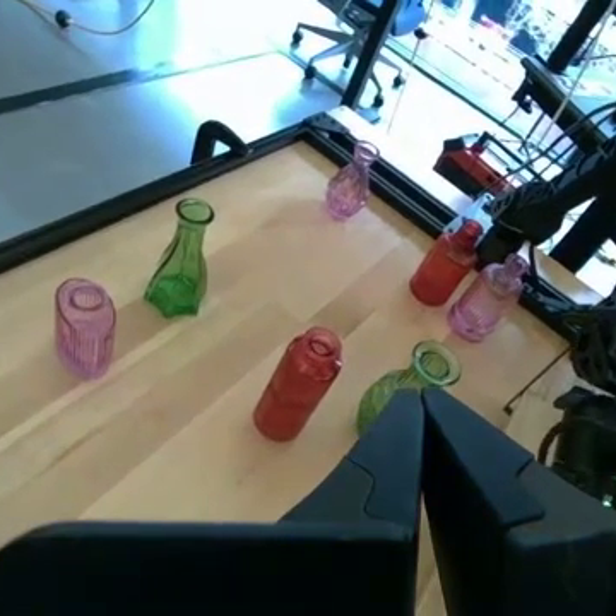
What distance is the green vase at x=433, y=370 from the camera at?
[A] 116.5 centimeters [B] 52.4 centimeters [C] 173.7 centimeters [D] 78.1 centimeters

B

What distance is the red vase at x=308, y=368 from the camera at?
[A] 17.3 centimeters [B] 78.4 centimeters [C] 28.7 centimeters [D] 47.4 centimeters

D

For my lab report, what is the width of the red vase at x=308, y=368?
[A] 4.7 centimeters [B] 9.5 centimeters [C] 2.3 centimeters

A

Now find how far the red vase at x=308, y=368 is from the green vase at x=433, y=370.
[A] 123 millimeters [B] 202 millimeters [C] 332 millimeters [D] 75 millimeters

A

